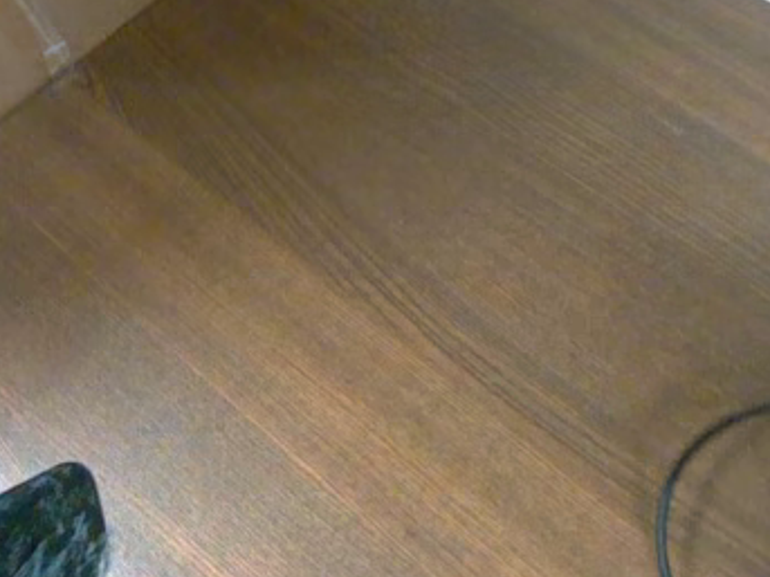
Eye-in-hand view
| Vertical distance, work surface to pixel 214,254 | 0.0 inches |
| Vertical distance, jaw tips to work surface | 13.9 inches |
